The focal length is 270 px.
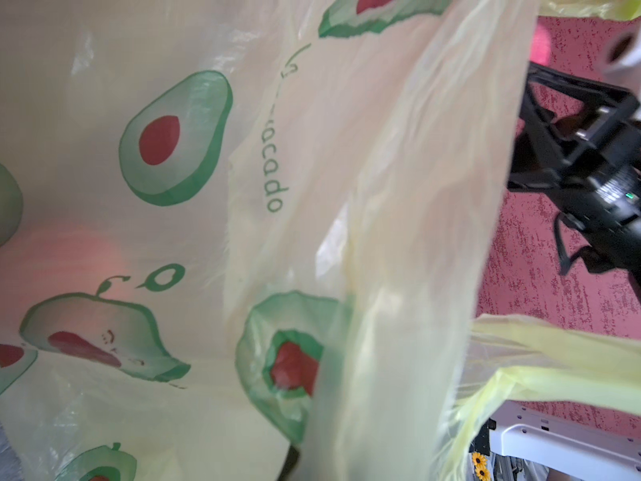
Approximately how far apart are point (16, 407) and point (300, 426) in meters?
0.191

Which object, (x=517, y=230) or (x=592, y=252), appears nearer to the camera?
(x=592, y=252)

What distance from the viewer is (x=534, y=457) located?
0.358 m

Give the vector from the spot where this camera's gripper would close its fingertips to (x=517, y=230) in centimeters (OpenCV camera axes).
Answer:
(45.8, -7.2, 52.5)

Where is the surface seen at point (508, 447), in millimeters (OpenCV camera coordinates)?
(262, 269, 373)

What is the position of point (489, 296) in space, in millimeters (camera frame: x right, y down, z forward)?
(428, 133, 679)

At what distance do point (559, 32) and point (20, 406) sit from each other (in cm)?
90.1

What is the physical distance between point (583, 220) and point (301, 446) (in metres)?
0.292

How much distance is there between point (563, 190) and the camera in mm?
212

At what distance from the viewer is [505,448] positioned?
0.375 m

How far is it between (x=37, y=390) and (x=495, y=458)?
0.525 metres

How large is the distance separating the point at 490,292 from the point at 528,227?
17.2cm

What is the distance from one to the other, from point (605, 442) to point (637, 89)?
0.406 meters

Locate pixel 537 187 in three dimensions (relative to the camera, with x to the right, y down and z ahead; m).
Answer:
(0.188, -0.043, 0.231)

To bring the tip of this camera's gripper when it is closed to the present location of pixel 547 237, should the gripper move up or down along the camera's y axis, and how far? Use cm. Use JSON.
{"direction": "up", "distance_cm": 5.7}

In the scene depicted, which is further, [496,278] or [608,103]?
[496,278]

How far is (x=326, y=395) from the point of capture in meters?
0.097

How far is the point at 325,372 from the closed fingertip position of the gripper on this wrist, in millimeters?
28

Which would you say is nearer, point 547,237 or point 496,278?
point 547,237

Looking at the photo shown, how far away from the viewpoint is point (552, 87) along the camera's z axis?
7.87 inches

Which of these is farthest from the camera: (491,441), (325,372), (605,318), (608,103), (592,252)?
(605,318)

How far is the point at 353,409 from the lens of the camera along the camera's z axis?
0.121 m

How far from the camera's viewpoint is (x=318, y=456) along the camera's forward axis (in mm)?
65

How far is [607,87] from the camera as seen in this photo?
0.631 ft

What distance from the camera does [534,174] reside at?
0.719 feet

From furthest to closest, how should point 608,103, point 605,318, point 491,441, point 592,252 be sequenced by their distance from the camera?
point 605,318 → point 491,441 → point 592,252 → point 608,103
